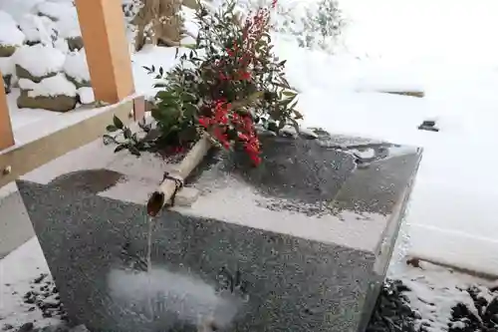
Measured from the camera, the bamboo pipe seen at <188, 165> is 272 centimetres away.
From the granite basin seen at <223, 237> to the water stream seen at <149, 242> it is 28 centimetres.
